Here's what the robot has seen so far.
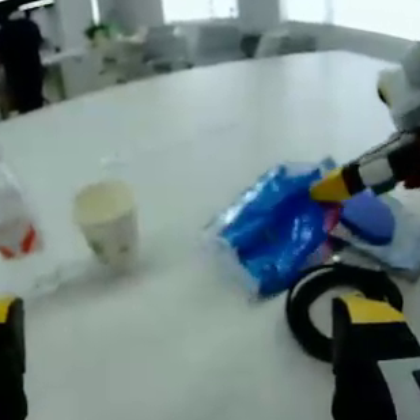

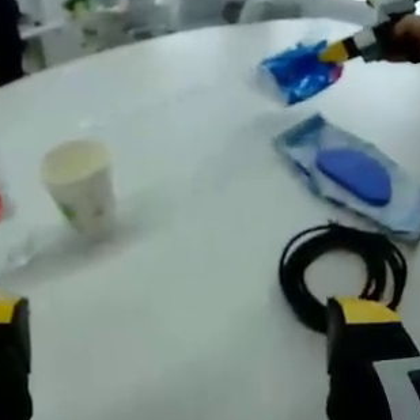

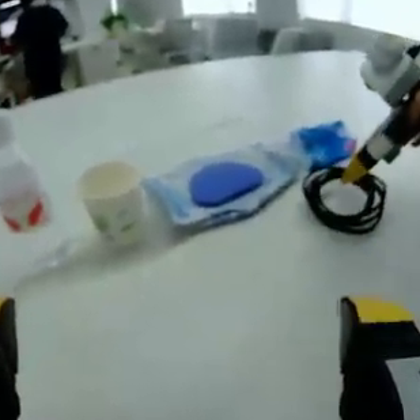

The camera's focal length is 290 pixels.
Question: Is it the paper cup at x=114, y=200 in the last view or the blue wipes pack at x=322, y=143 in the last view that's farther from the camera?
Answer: It would be the blue wipes pack.

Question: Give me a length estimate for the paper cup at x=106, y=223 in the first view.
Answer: around 0.086 meters

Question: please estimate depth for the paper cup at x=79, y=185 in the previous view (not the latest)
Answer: Estimated at 0.226 meters.

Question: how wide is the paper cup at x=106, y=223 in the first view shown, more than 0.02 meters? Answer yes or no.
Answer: Yes.

